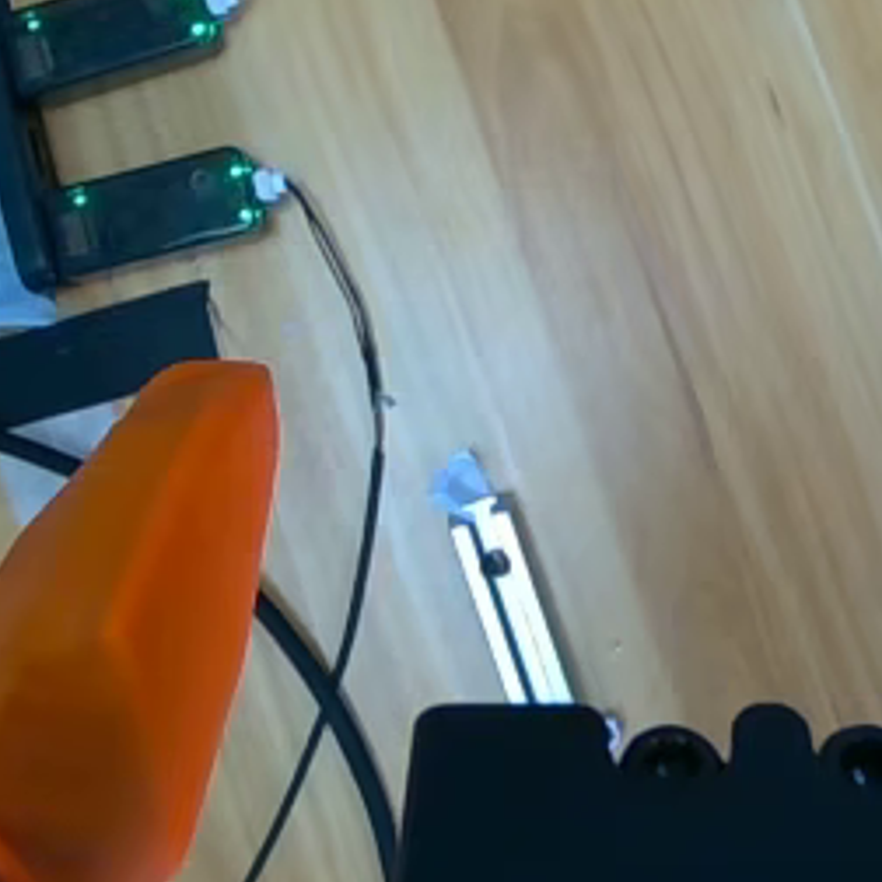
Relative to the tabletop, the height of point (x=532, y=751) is 278 millimetres.
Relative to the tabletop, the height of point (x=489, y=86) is 0 millimetres.
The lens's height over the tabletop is 359 millimetres.
